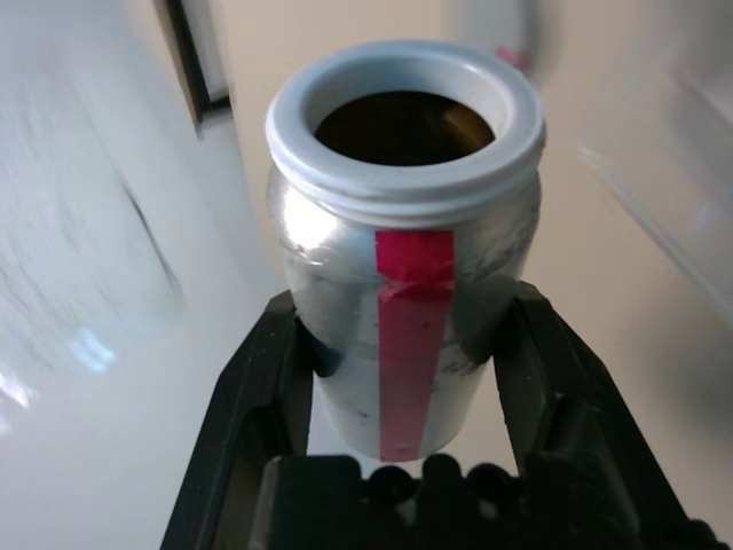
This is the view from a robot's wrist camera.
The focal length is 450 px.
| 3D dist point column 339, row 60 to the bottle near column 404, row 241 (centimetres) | 3.9 |
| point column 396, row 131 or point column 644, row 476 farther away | point column 396, row 131 |
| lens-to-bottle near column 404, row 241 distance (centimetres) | 6.8 |
